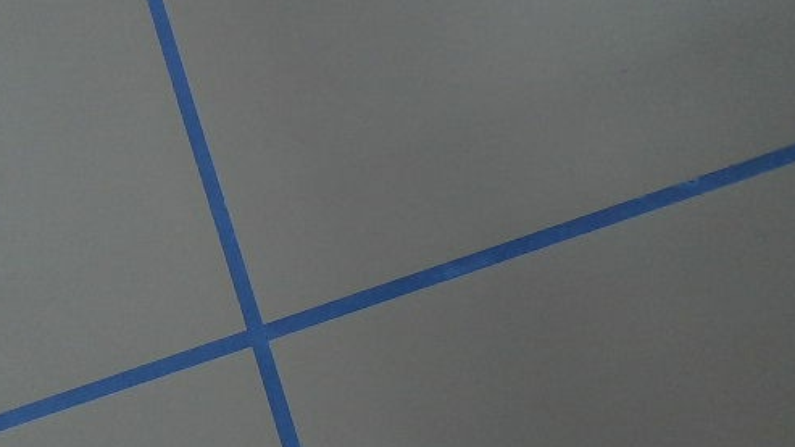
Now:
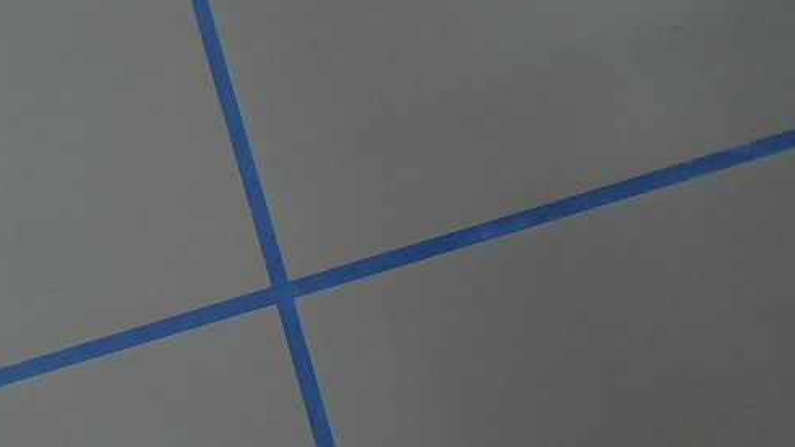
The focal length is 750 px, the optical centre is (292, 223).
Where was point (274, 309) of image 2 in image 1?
[250, 351]
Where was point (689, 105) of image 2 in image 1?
[638, 144]
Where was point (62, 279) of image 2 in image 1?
[46, 329]
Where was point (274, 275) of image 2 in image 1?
[249, 319]
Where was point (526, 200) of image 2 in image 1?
[486, 240]
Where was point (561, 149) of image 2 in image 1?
[518, 189]
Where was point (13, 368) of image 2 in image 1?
[1, 417]
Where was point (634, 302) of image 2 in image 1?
[593, 334]
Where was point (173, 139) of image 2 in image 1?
[149, 191]
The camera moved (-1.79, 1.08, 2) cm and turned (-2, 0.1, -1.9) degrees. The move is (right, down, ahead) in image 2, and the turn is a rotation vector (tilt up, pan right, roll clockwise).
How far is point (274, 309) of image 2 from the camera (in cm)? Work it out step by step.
Match in image 1: (250, 351)
Lens distortion: small
With the camera's turn undone = (250, 351) rotated by (2, -0.1, 1.9) degrees = (245, 323)
Parallax in x = 245 − 274 = -29 px
Pixels from centre = 245 − 292 = -47 px
Depth = (focal length × move right − pixels from centre × move ahead) / parallax = (750 × (-1.79) − (-47) × 2) / (-29) = (-1342.5 − (-94)) / (-29) = -1248.5 / (-29) = 43.1 cm
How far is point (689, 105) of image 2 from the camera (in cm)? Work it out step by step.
Match in image 1: (638, 144)
Lens distortion: small
With the camera's turn undone = (638, 144) rotated by (2, -0.1, 1.9) degrees = (641, 129)
Parallax in x = 641 − 689 = -48 px
Pixels from centre = 641 − 292 = 349 px
Depth = (focal length × move right − pixels from centre × move ahead) / parallax = (750 × (-1.79) − 349 × 2) / (-48) = (-1342.5 − 698) / (-48) = -2040.5 / (-48) = 42.5 cm
